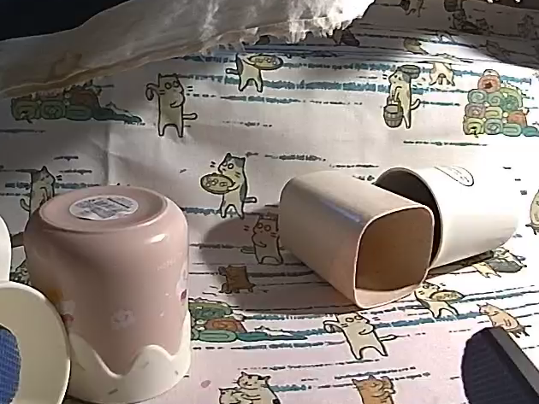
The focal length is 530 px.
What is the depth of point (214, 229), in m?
0.429
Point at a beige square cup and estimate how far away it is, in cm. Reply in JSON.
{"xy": [351, 212], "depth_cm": 33.4}
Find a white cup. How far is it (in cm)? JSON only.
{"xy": [475, 204], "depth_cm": 36.5}
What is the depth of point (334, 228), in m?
0.342
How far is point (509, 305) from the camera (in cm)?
33.2
